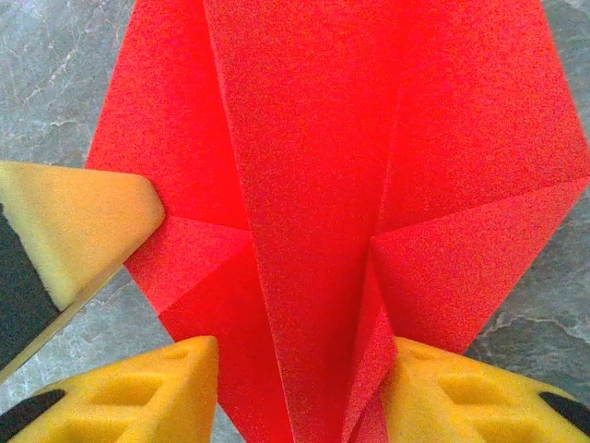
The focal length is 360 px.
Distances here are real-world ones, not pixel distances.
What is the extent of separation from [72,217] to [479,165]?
9.6cm

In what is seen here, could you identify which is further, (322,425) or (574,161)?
(322,425)

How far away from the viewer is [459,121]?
0.282 ft

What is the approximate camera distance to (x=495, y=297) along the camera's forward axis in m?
0.085

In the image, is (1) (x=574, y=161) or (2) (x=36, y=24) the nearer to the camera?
(1) (x=574, y=161)

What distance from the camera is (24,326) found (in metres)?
0.074

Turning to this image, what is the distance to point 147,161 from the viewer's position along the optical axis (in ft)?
0.344

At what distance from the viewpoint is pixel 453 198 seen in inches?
3.44

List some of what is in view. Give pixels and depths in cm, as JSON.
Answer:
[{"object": "paper plane", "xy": [350, 138], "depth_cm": 9.0}]

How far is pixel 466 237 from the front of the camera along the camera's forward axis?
0.086 meters

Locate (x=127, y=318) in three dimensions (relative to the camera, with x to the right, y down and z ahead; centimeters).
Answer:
(-7.9, 4.6, 16.5)

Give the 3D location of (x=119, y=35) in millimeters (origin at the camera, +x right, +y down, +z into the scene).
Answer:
(-83, -85, 165)

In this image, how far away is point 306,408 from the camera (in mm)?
103

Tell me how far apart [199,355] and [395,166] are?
2.60 inches

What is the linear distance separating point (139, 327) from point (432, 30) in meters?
0.158

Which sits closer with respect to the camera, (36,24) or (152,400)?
(152,400)

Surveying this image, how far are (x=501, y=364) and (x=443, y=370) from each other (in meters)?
0.032

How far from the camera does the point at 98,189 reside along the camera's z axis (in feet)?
0.297
